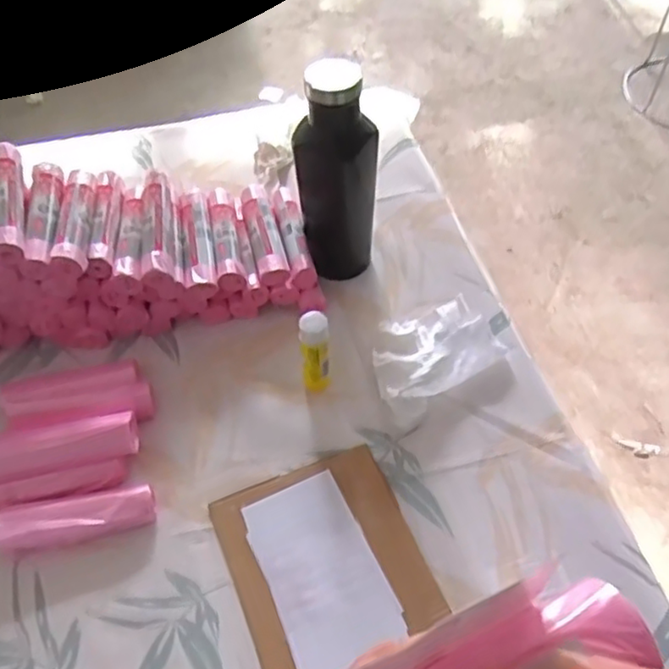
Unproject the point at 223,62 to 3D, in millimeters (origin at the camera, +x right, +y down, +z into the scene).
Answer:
(-283, -691, 1676)

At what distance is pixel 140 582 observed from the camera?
0.493 m

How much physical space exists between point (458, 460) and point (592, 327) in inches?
29.83

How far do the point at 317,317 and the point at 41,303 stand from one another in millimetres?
247

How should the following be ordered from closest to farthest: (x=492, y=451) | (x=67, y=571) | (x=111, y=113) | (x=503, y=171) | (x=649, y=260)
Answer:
(x=67, y=571), (x=492, y=451), (x=649, y=260), (x=503, y=171), (x=111, y=113)

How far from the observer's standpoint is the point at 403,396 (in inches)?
22.56

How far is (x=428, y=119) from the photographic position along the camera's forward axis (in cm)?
160.6

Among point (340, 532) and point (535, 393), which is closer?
point (340, 532)

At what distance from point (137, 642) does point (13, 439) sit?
7.27 inches

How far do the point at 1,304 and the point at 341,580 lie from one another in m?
0.370

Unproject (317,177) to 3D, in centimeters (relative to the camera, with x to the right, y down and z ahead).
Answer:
(-1.5, -14.1, 59.4)

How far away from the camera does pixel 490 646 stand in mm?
163

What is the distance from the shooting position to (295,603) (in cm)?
48.5

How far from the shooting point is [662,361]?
116.4 cm

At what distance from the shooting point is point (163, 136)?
0.821 m

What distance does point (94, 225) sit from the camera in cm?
58.6

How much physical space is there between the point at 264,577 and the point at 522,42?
5.514 feet

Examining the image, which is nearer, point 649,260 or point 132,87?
point 649,260

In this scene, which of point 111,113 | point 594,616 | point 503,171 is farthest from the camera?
point 111,113

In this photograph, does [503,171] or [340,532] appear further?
[503,171]

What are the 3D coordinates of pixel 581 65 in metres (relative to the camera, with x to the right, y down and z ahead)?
(0.605, -0.658, 1.616)

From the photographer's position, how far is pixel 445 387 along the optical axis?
1.869 ft

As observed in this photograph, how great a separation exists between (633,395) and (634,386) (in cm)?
2.4
